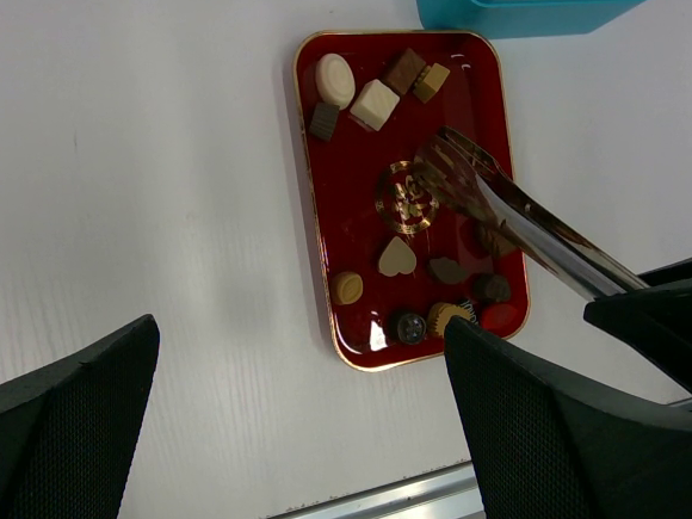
From the camera's perspective, should a hand pushing the cream square sideways away from the gripper start on its right or left side?
Answer:
Left
Sweeping a ruler's edge top-to-bottom across the picture, which object does it meet first, the cream heart or the cream square?
Answer:
The cream square
